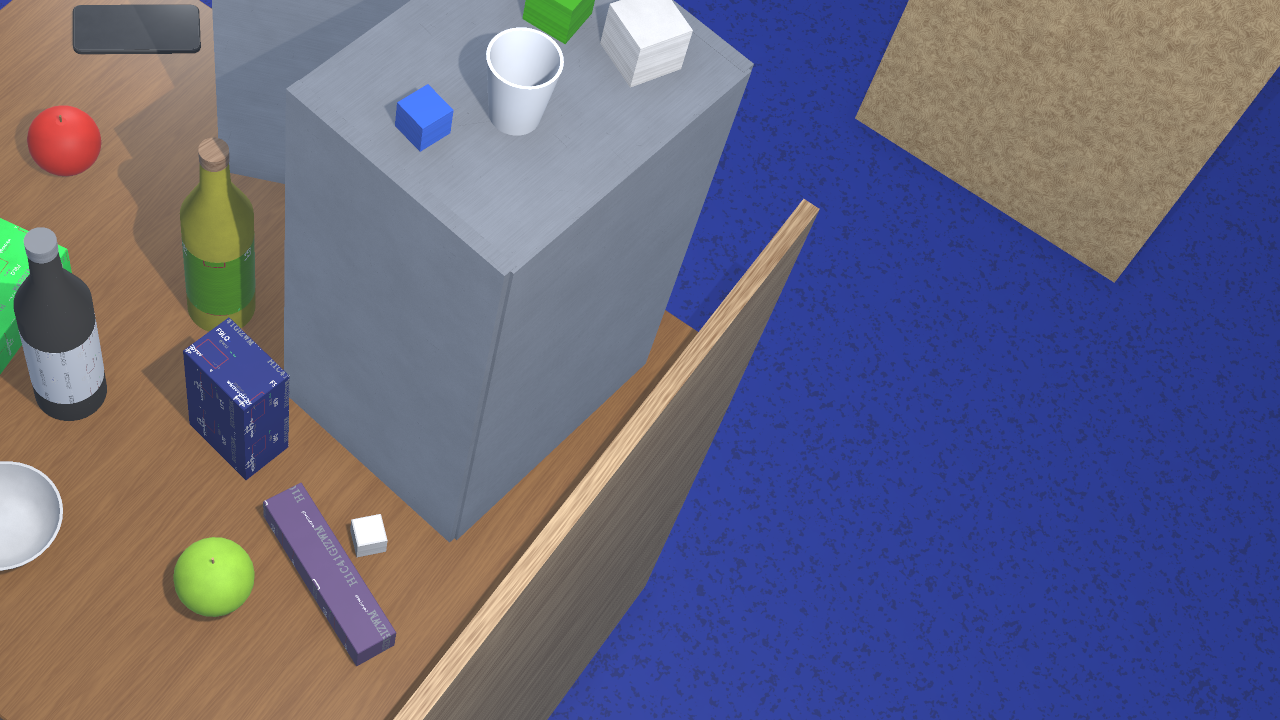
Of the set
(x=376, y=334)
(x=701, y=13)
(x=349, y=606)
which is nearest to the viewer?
(x=376, y=334)

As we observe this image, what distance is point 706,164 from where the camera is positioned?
1.734 m

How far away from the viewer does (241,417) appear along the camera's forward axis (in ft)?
6.000

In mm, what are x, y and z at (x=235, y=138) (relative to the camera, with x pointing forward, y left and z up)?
(2076, 467, 255)

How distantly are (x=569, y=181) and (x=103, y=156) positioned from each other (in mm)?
816

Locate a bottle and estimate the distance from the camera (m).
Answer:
[59,333], 1.792 m

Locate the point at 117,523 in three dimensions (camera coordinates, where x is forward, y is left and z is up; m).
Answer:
(1.902, 0.552, -0.173)

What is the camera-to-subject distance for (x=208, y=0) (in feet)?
10.351

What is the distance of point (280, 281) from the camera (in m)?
2.080

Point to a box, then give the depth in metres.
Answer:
[237,398], 1.815 metres

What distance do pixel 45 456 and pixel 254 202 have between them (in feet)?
1.298

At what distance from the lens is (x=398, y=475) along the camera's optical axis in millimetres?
1934

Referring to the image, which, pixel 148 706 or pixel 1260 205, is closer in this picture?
pixel 148 706

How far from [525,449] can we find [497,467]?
0.177ft

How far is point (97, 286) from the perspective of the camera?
6.678 ft

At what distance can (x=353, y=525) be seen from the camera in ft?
6.279

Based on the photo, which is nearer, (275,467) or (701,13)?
(275,467)

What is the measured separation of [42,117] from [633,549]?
87.2cm

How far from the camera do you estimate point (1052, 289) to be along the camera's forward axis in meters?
3.167
